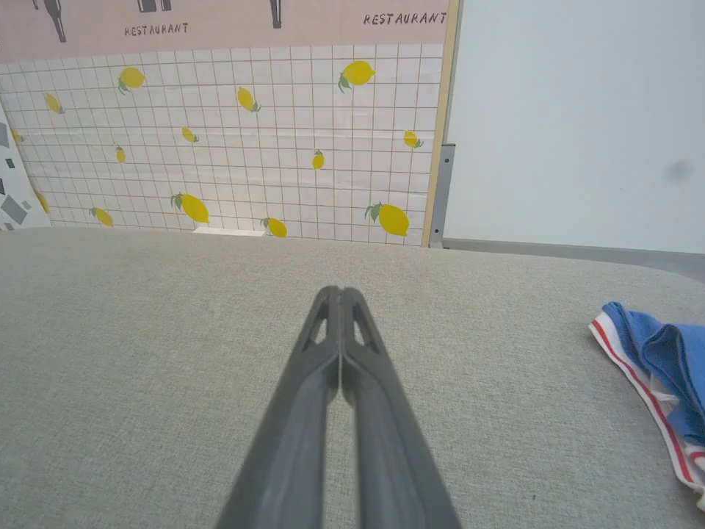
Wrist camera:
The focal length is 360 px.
Q1. Answer this for the image: the point at (x=37, y=26) closer to the camera than the point at (x=427, y=335)? (yes/no)
A1. no

Q2. In this picture, how far from the camera is the point at (x=73, y=468)?
A2. 21.3 cm

Q3. Tell me if the point at (x=523, y=68) is farther away than the point at (x=217, y=322). (yes/no)
A3. yes

Q4. Camera-to-point at (x=548, y=139) range?
A4. 99.2 cm

Q5. Camera-to-point at (x=66, y=119) range?
A5. 97.2 cm

